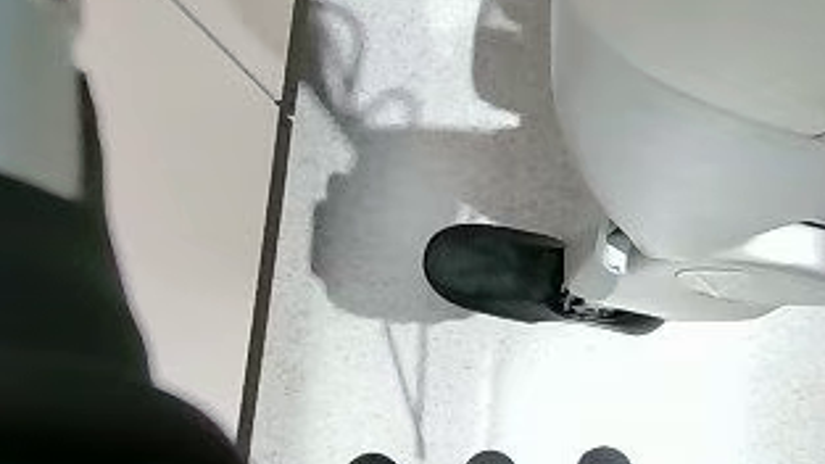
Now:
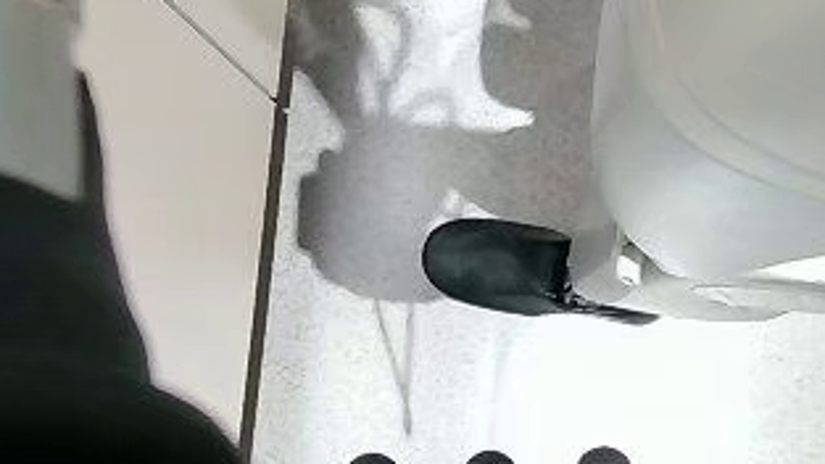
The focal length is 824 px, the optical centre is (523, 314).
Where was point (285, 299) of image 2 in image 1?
[286, 303]
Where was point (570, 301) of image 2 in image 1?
[569, 308]
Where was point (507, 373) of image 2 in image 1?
[506, 377]
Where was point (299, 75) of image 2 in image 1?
[304, 81]
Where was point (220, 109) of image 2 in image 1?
[223, 107]
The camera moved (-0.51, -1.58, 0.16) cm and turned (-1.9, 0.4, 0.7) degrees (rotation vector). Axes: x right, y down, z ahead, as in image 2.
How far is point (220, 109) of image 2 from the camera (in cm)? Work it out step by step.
Same point in image 1: (223, 107)
Lens distortion: small
Without the rotation = (223, 107) rotated by (1.9, -0.4, -0.7) degrees = (211, 81)
Disparity in y = 81 − 109 = -28 px
Pixels from centre = 81 − 314 = -233 px
Depth = (focal length × move down − pixels from centre × move ahead) ÷ disparity = (824 × (-1.58) − (-233) × 0.16) ÷ (-28) = (-1301.92 − (-37.28)) ÷ (-28) = -1264.64 ÷ (-28) = 45.2 cm
